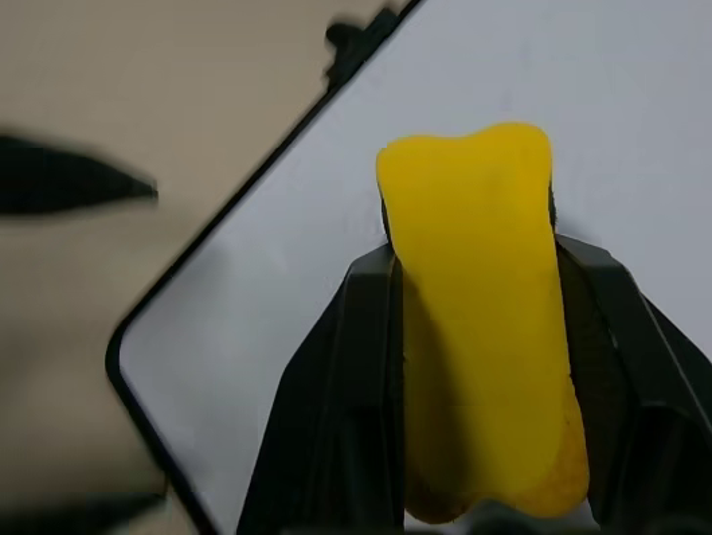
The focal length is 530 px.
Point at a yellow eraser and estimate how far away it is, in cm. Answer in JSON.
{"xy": [491, 407], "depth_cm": 8.4}
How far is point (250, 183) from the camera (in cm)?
14.8
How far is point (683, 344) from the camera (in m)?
0.068
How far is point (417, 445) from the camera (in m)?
0.085
